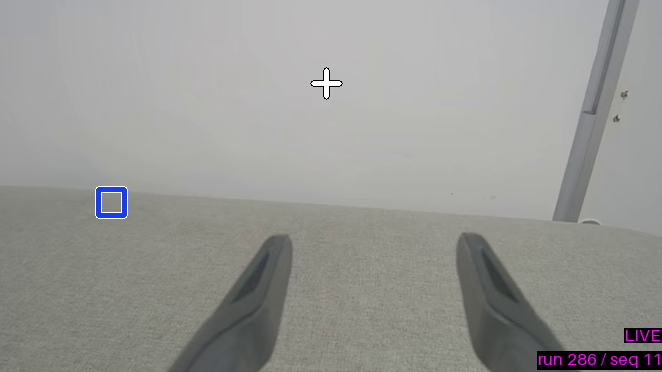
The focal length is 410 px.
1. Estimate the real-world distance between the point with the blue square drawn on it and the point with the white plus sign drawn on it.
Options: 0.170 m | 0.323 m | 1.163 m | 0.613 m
0.323 m
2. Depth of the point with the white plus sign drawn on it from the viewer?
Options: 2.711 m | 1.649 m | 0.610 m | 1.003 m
0.610 m
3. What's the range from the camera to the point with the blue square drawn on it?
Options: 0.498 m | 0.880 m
0.498 m
